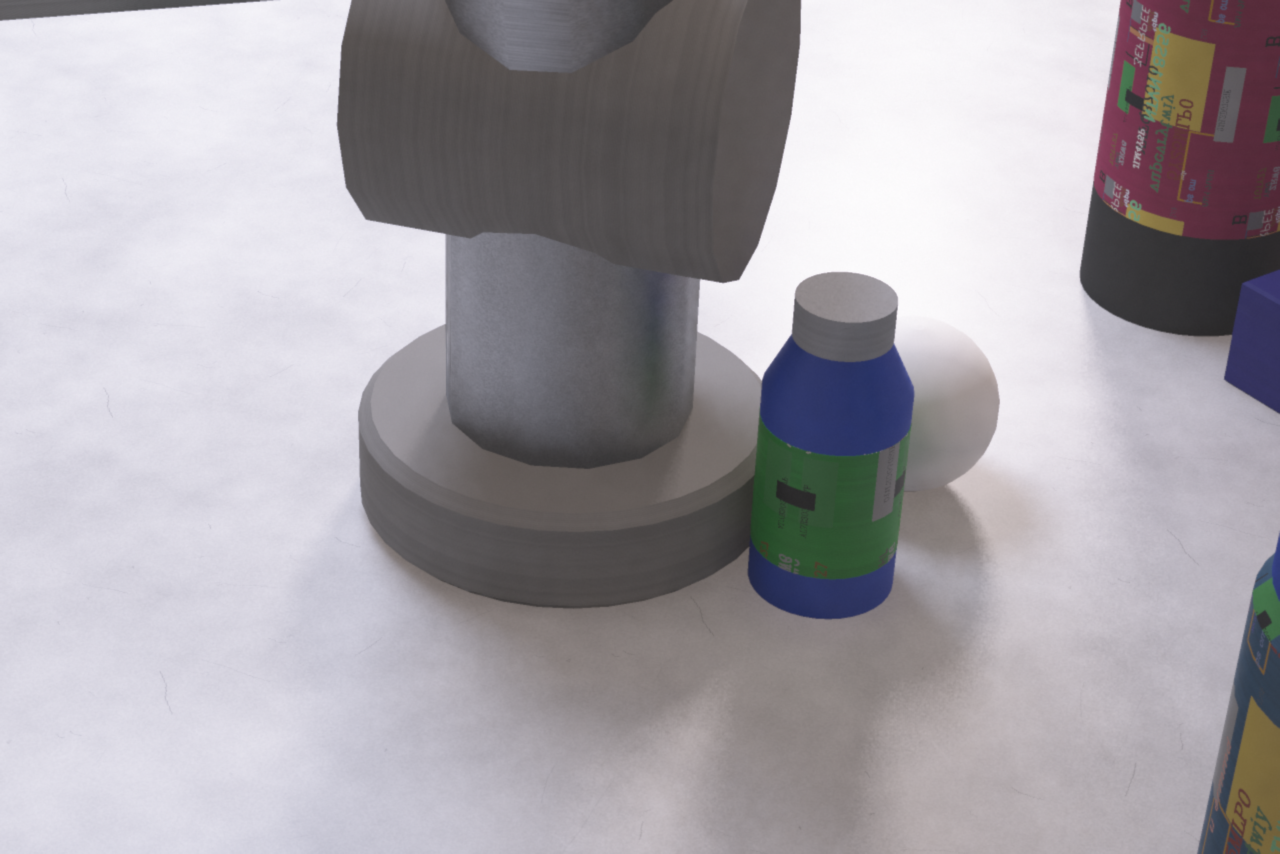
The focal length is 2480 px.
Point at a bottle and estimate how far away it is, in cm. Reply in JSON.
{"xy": [832, 452], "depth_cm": 71.7}
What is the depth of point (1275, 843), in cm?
55.8
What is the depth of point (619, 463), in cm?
75.4
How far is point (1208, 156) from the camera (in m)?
0.865
